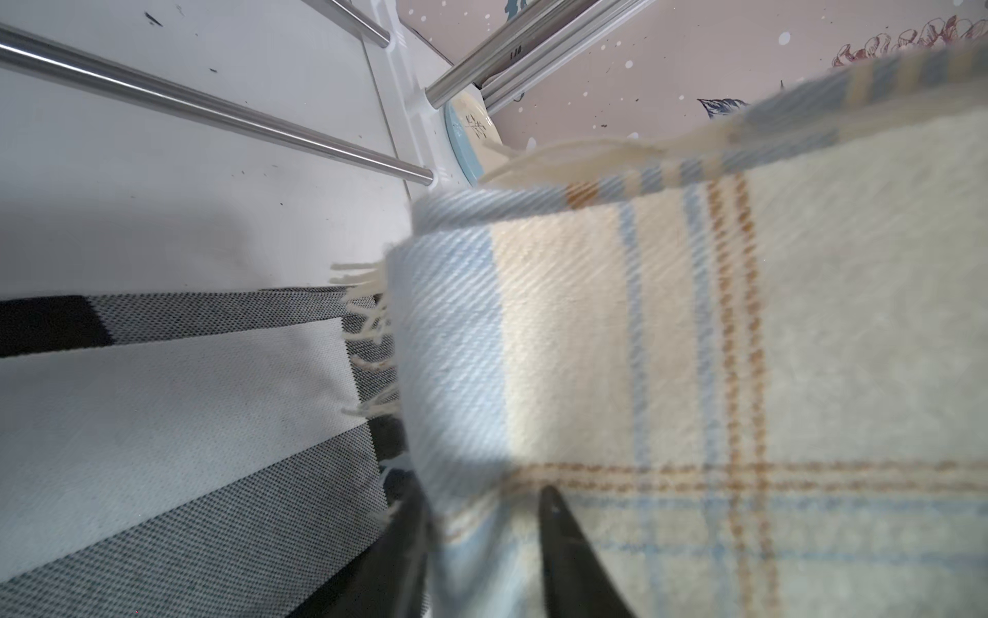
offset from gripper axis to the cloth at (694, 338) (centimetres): 4.8 to the right, 4.5 up
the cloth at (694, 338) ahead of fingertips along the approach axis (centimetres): 0.5
